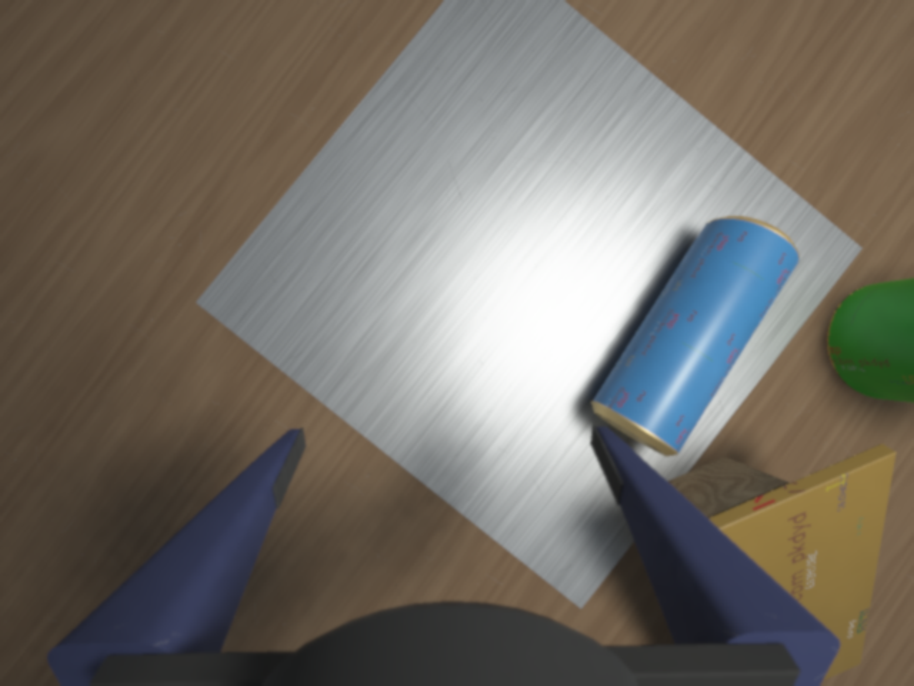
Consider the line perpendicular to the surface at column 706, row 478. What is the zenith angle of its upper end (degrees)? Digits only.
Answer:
90
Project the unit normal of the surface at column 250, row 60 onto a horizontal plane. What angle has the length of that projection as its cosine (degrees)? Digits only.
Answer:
90
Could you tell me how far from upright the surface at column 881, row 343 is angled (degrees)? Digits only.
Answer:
0
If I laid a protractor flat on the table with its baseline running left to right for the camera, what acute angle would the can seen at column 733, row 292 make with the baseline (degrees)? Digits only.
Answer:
57
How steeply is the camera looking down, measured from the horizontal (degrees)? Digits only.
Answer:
88
